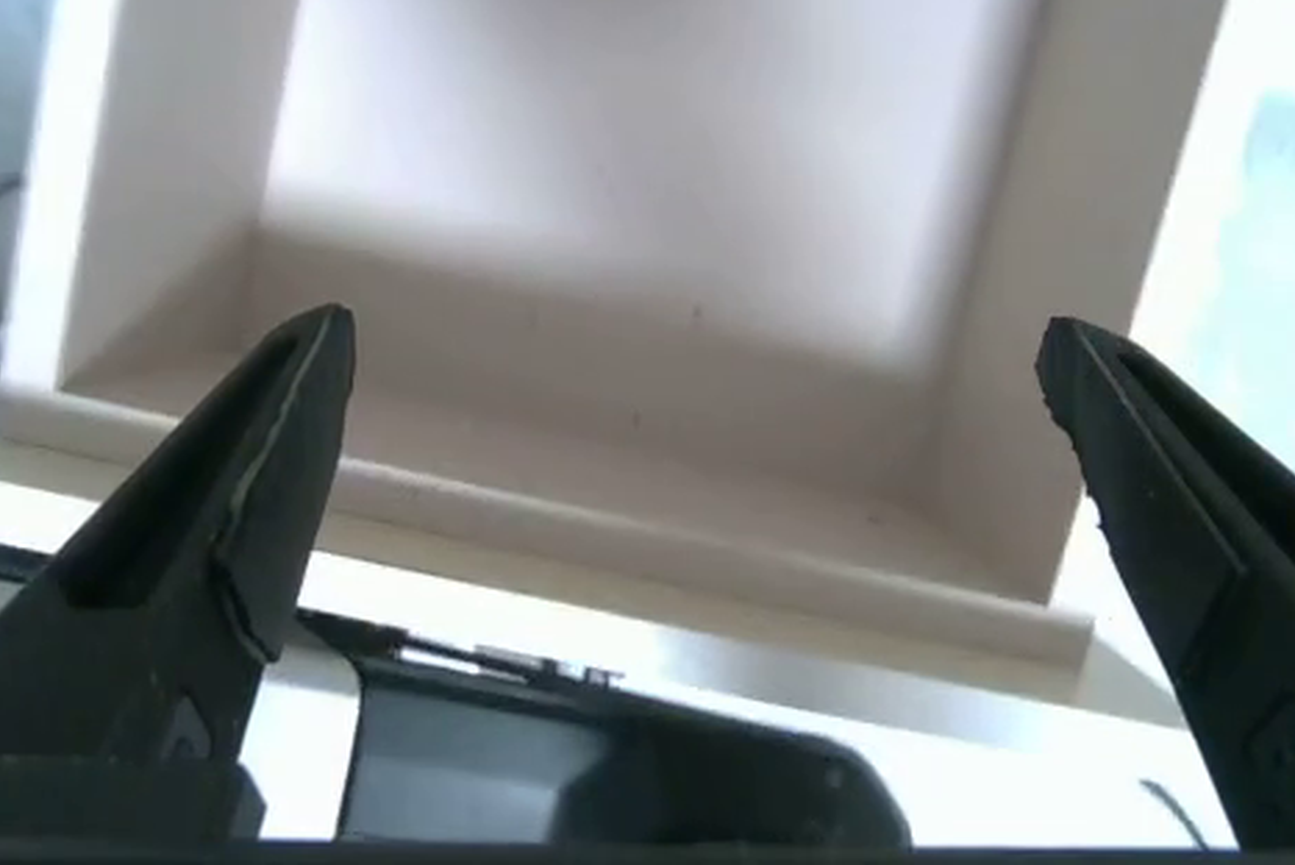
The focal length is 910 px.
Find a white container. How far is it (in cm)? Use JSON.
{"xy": [701, 137], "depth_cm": 41.8}
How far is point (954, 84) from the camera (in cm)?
41.5
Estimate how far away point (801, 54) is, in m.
0.415
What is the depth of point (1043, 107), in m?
0.377
